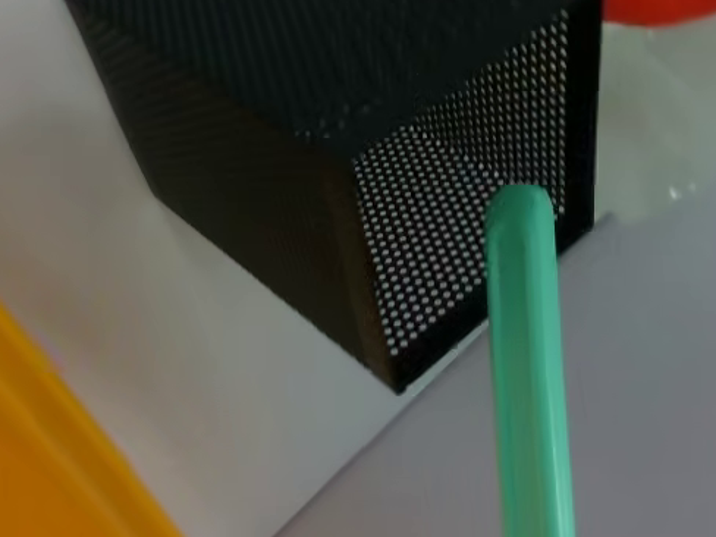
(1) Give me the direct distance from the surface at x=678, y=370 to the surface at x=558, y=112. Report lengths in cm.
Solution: 24.1 centimeters
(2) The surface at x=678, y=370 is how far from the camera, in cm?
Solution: 41.2 centimeters
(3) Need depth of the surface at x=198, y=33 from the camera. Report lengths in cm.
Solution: 19.4 centimeters
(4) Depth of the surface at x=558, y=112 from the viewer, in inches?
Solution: 8.2 inches
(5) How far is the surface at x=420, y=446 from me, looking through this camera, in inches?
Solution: 16.5 inches
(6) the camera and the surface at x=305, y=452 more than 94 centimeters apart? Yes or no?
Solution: no
